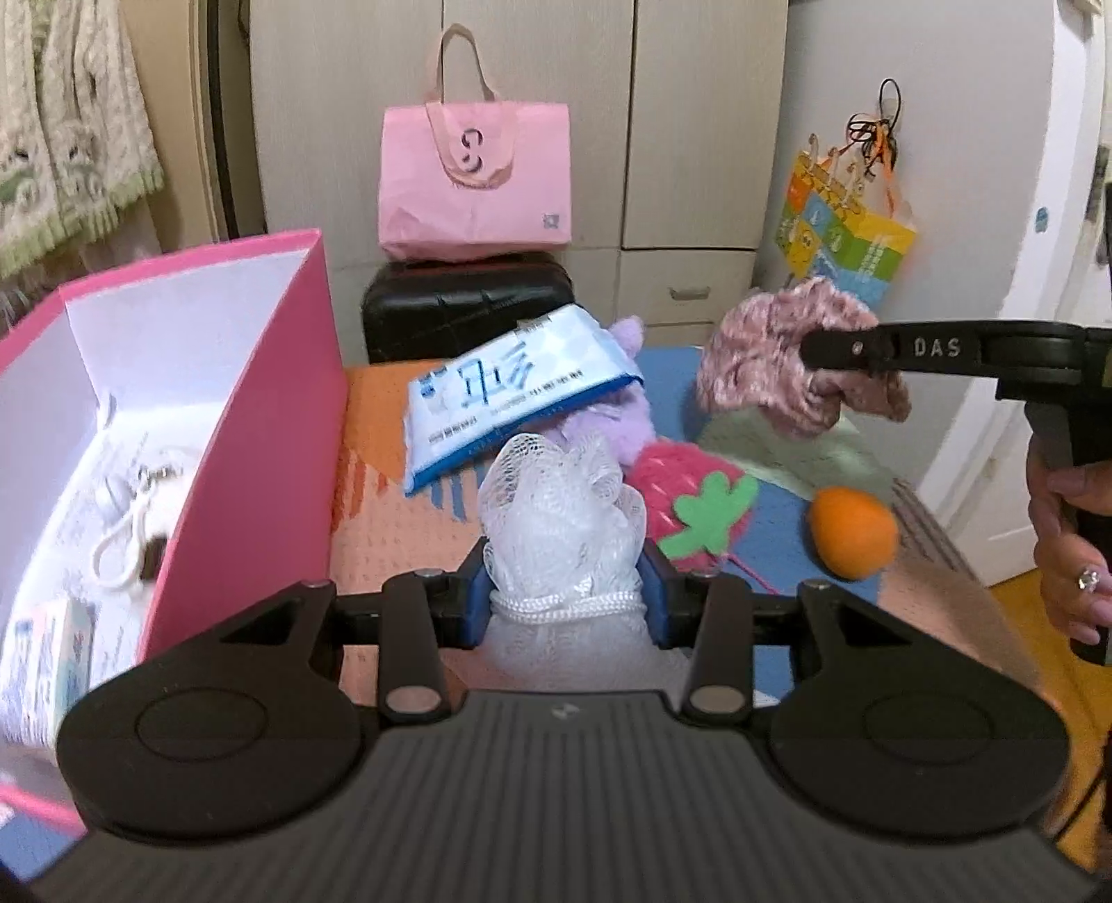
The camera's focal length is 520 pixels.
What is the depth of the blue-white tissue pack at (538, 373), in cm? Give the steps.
Real span ≈ 12.2 cm
Endpoints: (405, 439), (612, 337)
Span in pixels = √((612 - 405)² + (439 - 337)²) = 231 px
Distance = focal length · real span / span in pixels = 520 · 12.2 / 231 = 27.5 cm
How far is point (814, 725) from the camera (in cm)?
5.1
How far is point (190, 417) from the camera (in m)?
0.28
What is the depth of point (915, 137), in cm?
57.3
